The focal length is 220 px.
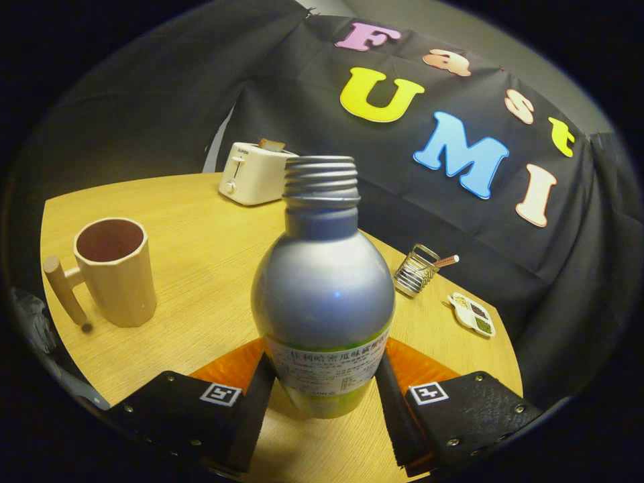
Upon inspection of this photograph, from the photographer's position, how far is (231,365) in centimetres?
9.4

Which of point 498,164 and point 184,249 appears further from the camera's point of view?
point 498,164

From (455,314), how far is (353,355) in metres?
0.451

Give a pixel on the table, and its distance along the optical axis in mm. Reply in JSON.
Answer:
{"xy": [194, 221], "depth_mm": 436}

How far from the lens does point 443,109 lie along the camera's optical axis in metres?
0.600

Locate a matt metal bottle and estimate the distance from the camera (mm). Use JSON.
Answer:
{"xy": [324, 288], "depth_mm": 73}

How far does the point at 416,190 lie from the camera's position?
0.709 meters

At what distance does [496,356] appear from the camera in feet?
0.987

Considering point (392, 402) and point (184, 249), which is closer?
point (392, 402)

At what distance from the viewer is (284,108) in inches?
32.54

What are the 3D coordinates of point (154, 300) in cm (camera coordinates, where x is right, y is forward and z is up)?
(-21.0, 20.6, -8.0)

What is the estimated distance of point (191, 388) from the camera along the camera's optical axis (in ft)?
0.195

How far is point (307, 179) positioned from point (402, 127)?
0.819 meters

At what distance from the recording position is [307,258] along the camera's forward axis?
0.255ft

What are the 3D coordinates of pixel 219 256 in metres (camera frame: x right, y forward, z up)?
(-0.177, 0.352, -0.028)

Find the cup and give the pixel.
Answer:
[117, 272]

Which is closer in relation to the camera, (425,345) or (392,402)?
(392,402)

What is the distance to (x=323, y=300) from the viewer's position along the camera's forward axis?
7.2 cm

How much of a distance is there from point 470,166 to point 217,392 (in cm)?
88.4

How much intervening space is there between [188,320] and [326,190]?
25.2 cm
